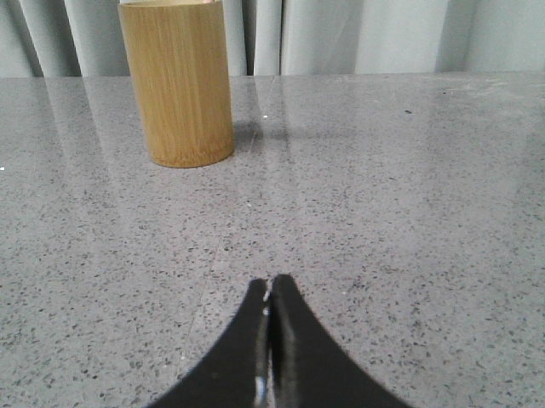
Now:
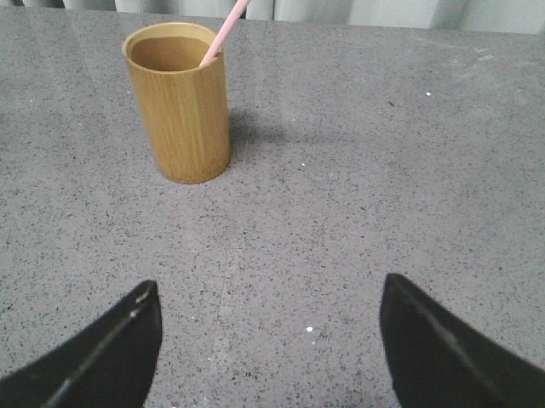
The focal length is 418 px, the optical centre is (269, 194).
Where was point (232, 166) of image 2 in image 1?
[235, 155]
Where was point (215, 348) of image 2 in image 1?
[204, 302]
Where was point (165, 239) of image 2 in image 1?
[150, 208]
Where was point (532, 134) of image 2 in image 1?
out of view
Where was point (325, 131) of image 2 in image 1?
[339, 130]
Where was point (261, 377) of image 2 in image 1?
hidden
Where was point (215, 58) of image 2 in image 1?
[213, 2]
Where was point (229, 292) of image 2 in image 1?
[227, 249]
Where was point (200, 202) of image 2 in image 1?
[196, 180]
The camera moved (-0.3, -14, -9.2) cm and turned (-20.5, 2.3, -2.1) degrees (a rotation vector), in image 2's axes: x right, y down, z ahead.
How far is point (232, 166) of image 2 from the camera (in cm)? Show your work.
Same point in image 1: (235, 155)
Lens distortion: small
Corrected for the turn = (235, 155) rotated by (20.5, -2.3, 2.1) degrees = (218, -11)
Disparity in y = -11 - 166 = -177 px
Pixels from centre = -11 - 194 = -205 px
Depth = (focal length × move down - pixels from centre × move ahead) / disparity = (418 × (-14) - (-205) × (-9.2)) / (-177) = (-5852 - 1886) / (-177) = -7738 / (-177) = 43.7 cm
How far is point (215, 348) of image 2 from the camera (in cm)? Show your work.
Same point in image 1: (204, 302)
Lens distortion: small
Corrected for the turn = (204, 302) rotated by (20.5, -2.3, 2.1) degrees = (187, 147)
Disparity in y = 147 - 348 = -201 px
Pixels from centre = 147 - 194 = -47 px
Depth = (focal length × move down - pixels from centre × move ahead) / disparity = (418 × (-14) - (-47) × (-9.2)) / (-201) = (-5852 - 432.4) / (-201) = -6284.4 / (-201) = 31.3 cm
